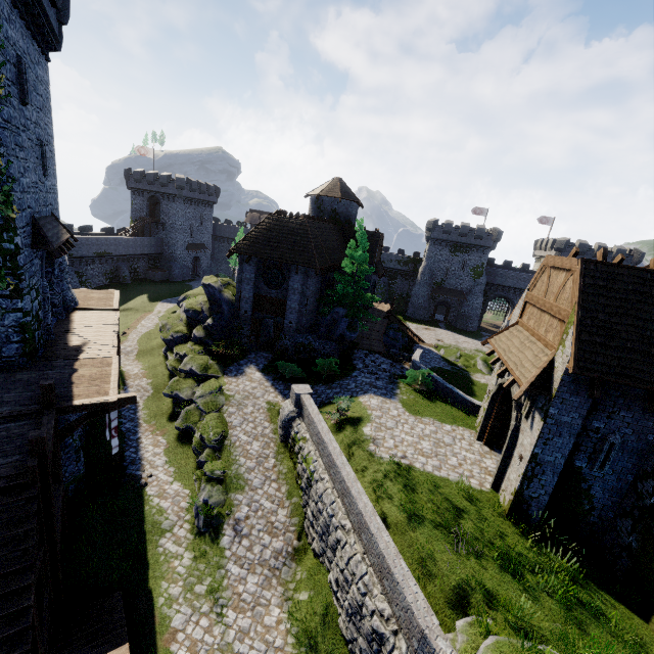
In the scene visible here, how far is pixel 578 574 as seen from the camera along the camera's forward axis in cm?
991

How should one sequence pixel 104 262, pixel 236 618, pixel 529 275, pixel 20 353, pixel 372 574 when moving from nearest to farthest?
pixel 372 574 → pixel 236 618 → pixel 20 353 → pixel 104 262 → pixel 529 275

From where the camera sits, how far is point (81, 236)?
43125 mm

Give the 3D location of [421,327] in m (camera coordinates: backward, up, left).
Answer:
(-52.22, -0.08, -15.09)

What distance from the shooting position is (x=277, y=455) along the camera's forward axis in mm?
17359

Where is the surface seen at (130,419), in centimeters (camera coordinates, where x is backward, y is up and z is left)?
(-2028, -574, 1220)

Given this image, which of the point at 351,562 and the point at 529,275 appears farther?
the point at 529,275

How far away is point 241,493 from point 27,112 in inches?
733

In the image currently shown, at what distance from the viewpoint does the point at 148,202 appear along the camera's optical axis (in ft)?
185

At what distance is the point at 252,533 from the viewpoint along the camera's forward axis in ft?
45.4

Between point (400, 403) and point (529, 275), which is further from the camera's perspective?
point (529, 275)

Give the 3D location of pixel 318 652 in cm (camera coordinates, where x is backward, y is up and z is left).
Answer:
(-1039, -1034, 28)

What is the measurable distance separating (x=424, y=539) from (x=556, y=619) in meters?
3.56

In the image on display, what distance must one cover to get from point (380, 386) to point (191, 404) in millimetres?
12001

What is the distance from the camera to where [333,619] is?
10.8m

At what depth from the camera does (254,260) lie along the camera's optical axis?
24.6 meters

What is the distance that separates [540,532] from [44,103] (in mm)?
27980

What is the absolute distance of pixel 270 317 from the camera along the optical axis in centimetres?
2564

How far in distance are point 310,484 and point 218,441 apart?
5.99 metres

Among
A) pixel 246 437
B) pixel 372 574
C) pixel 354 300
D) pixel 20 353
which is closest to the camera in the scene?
pixel 372 574

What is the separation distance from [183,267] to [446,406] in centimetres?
5365

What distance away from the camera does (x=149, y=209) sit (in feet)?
186
